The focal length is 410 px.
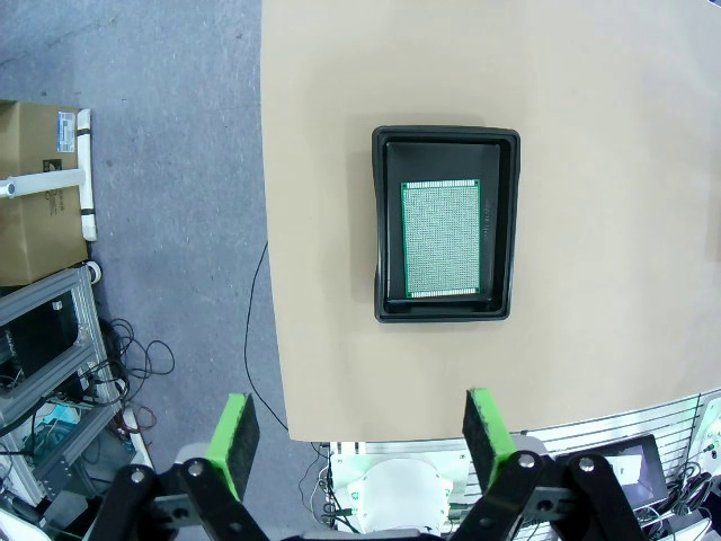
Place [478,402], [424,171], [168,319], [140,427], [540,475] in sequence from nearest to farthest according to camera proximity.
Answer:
[540,475], [478,402], [424,171], [168,319], [140,427]

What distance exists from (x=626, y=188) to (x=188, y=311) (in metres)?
1.357

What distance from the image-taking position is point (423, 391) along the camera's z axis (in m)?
0.456

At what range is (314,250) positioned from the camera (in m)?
0.413

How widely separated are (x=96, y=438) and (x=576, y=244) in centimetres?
209.2

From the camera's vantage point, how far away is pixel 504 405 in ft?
1.517

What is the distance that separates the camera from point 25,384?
880mm

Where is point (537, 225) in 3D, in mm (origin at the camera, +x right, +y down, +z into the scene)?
(188, -53, 402)

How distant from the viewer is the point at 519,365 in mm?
447

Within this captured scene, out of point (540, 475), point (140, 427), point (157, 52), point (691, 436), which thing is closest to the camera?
point (540, 475)

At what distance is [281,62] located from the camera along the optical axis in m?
0.359

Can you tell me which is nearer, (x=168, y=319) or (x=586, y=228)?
(x=586, y=228)

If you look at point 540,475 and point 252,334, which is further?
point 252,334

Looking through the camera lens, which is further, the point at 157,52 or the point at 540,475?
the point at 157,52

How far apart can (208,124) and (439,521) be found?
1.228m

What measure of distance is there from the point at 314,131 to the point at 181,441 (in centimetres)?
161.6

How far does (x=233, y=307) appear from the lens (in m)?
1.346

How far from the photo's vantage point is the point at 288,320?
434 millimetres

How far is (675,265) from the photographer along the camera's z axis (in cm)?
41.1

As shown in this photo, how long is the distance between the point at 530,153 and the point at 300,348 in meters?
0.324

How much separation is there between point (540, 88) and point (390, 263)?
0.801ft

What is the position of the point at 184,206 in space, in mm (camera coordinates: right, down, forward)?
(-588, -228, 1250)

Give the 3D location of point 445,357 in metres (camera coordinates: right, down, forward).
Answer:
(0.095, 0.092, 0.444)
